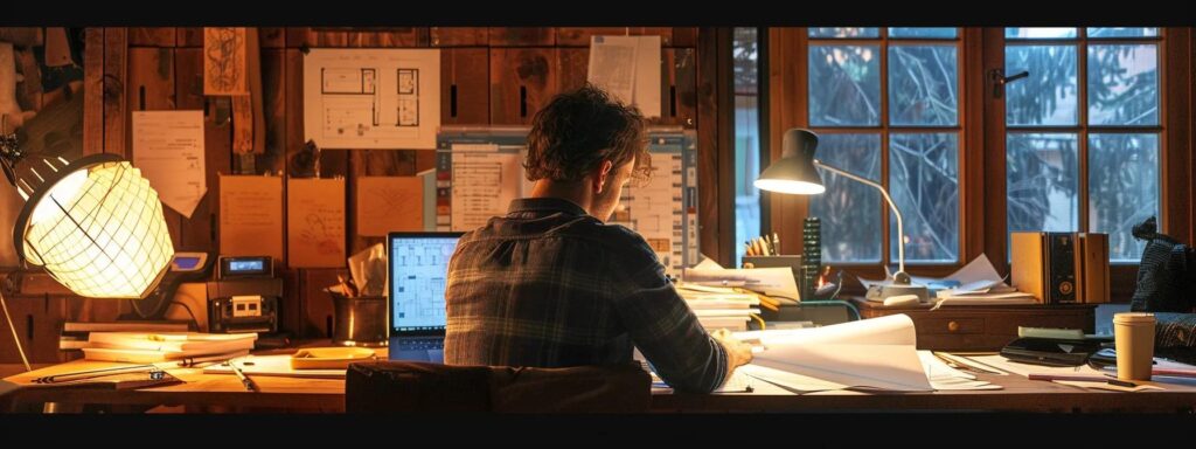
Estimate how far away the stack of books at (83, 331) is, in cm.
256.1
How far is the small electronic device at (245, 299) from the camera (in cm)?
272.5
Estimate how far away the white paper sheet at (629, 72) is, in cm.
300.8
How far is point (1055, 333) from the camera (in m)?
2.242
